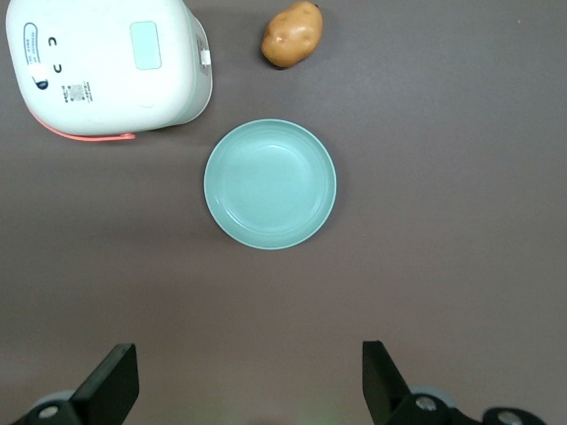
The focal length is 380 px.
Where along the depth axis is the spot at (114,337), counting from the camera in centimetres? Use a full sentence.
In camera coordinates, the spot at (114,337) has a depth of 64.9 cm.

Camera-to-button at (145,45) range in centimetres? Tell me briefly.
The depth at the button at (145,45) is 37.0 cm.

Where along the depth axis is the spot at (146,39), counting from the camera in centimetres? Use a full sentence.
In this image, the depth of the spot at (146,39) is roughly 36.9 cm.

